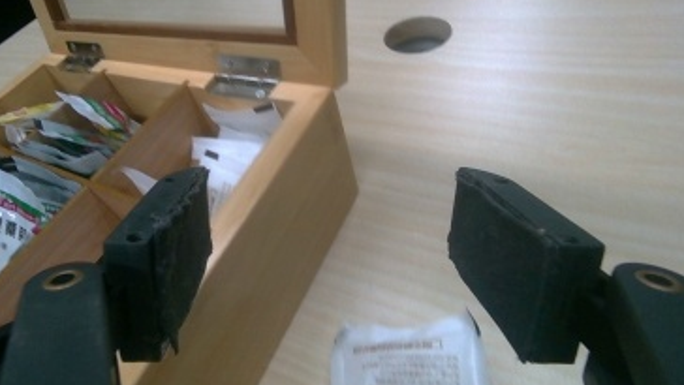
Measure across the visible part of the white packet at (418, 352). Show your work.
True span ≈ 5.8 cm
Edges: (333, 352), (481, 352)
Span in the image = 481 − 333 = 148 px
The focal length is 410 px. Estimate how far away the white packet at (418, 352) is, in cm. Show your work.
Depth = focal length × true span ÷ span in the image = 410 × 5.8 ÷ 148 = 16.1 cm
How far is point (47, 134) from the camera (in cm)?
20.8
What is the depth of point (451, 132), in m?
0.240
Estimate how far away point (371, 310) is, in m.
0.184
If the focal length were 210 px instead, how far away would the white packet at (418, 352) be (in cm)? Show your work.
Depth = focal length × true span ÷ span in the image = 210 × 5.8 ÷ 148 = 8.2 cm
